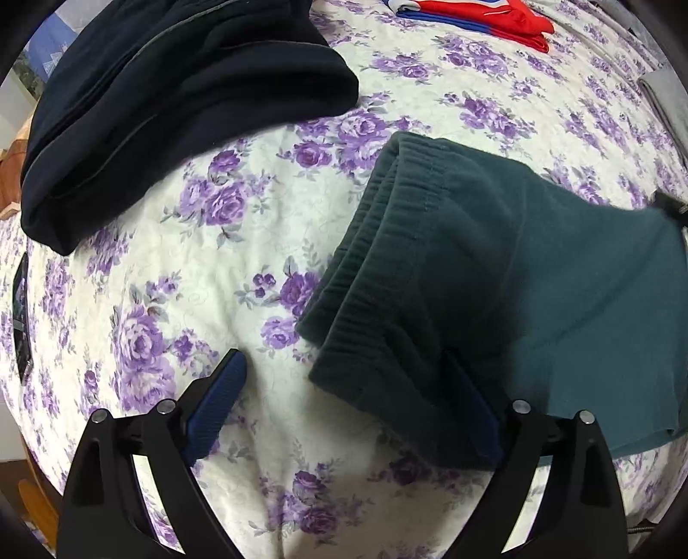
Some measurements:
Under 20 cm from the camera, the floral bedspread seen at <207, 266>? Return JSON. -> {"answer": true}
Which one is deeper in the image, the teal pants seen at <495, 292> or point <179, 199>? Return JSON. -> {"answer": "point <179, 199>"}
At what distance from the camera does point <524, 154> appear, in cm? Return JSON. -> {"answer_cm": 11.5}
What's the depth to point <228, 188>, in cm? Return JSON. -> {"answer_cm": 11.0}
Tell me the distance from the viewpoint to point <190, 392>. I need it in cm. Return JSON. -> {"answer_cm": 7.2}
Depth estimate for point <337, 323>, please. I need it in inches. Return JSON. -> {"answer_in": 3.2}
